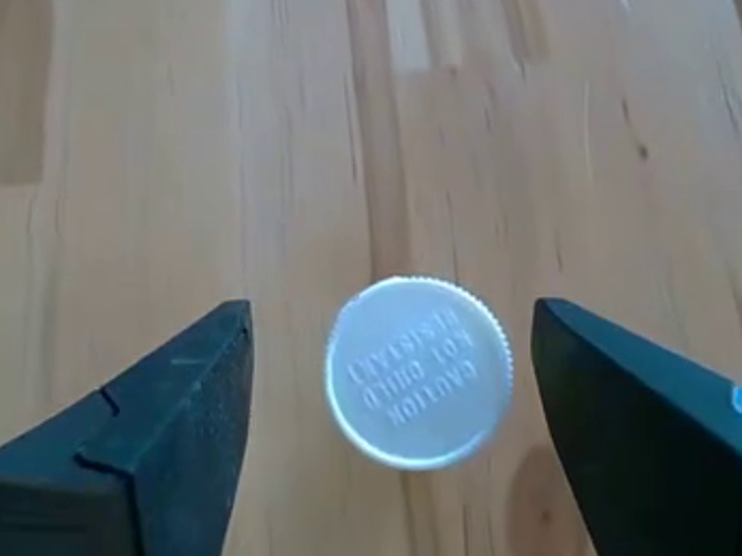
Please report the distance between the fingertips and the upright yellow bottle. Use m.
0.015
